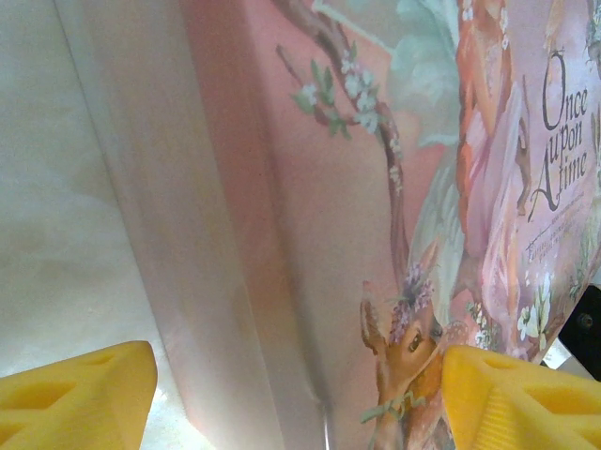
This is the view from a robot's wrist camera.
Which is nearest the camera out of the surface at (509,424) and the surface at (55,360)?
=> The surface at (509,424).
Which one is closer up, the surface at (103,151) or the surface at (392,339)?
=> The surface at (392,339).
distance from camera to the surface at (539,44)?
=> 0.111 meters.
